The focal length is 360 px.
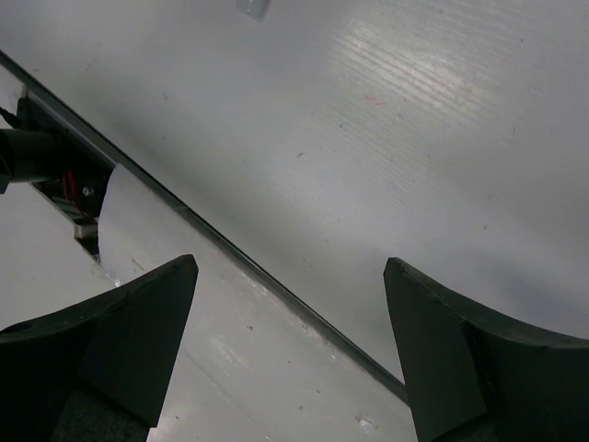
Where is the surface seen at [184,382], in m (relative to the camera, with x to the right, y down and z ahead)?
(-0.138, 0.191, 0.418)

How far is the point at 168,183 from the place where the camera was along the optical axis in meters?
0.376

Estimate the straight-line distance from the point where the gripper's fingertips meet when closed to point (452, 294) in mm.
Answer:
68

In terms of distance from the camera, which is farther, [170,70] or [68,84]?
[68,84]

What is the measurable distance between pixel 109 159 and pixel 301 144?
0.816 ft

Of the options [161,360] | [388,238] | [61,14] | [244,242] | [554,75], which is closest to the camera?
[161,360]

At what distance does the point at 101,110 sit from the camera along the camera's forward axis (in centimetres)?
41.1

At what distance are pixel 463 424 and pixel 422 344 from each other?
2.6 cm

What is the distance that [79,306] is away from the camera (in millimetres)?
91

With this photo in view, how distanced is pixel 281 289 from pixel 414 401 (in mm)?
221

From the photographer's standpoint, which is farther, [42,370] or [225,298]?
[225,298]

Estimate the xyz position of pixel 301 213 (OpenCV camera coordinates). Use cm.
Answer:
(-0.1, -0.4, 30.2)

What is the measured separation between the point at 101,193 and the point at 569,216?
1.481 feet

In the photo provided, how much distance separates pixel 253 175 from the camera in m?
0.320

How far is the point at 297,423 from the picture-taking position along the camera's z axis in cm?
33.8

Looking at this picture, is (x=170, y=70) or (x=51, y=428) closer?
(x=51, y=428)

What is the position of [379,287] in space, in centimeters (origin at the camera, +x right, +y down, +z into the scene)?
(5.9, 5.3, 27.8)

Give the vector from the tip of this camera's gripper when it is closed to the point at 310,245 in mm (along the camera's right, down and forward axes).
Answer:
(13, 3, 154)

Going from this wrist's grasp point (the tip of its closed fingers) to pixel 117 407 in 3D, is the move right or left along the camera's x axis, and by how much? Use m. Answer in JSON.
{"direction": "left", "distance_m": 0.040}

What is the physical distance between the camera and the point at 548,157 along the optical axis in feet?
0.691

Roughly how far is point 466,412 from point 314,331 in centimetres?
24.3

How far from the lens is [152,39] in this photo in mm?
353

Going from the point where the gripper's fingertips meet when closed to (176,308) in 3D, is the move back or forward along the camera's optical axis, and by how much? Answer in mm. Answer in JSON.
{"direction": "back", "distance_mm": 20}

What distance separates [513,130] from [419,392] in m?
0.179

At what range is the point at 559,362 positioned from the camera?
48mm

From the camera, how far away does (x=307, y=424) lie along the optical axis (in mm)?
332

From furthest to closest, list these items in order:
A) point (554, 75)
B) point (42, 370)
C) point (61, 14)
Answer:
point (61, 14)
point (554, 75)
point (42, 370)
